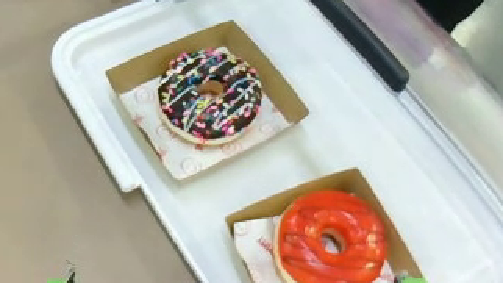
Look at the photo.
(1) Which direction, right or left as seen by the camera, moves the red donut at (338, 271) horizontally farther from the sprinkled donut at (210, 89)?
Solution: right
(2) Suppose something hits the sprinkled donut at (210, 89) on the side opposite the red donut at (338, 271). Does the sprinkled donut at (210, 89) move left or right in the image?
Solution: right
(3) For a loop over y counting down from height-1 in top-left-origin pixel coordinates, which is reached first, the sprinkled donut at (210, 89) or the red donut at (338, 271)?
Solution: the red donut
